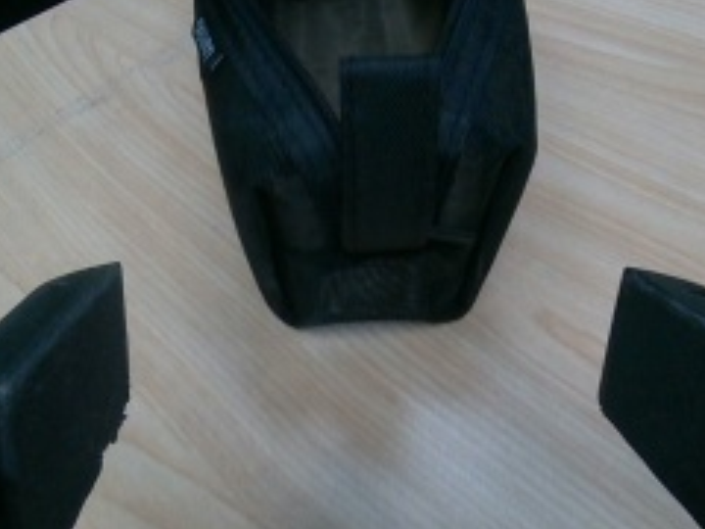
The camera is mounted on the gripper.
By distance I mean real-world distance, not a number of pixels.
From the point at (503, 119) to the point at (69, 242) it is 5.5 inches.
From the viewpoint of this photo, the point at (69, 242) is 7.9 inches away.
In this image, the depth of the point at (462, 121) is roughly 5.4 inches.
The point at (63, 386) and the point at (694, 174) sit about 8.3 inches from each other.
From where the picture was taken, the point at (392, 192) is about 5.4 inches away.
From the lens, the point at (471, 189) is about 5.7 inches away.
